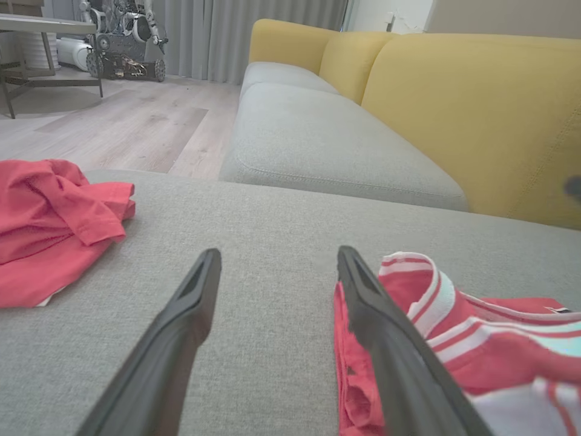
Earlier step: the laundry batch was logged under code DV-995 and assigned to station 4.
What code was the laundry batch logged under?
DV-995
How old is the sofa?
The photo can't show how old the sofa is.
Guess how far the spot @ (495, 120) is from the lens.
Approx. 69.6 cm.
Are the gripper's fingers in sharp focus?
No, the gripper's fingers look blurry.
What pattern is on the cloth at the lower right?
Red and white stripes
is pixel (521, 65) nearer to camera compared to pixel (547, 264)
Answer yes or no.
No.
